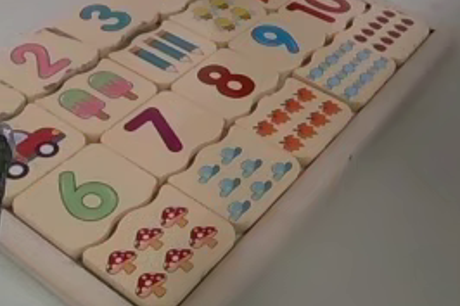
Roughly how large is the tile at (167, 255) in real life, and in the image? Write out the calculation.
True span: about 2.7 cm
Edge pixels: (126, 217), (197, 283)
Span in the image = sqrt((197 - 126)^2 + (283 - 217)^2) = 97 px
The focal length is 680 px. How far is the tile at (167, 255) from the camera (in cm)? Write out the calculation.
Distance = focal length * true span / span in the image = 680 * 2.7 / 97 = 18.9 cm
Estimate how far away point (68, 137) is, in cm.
21.3
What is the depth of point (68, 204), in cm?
19.0
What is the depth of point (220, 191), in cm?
20.0
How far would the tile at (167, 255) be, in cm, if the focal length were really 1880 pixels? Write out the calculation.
Distance = focal length * true span / span in the image = 1880 * 2.7 / 97 = 52.3 cm
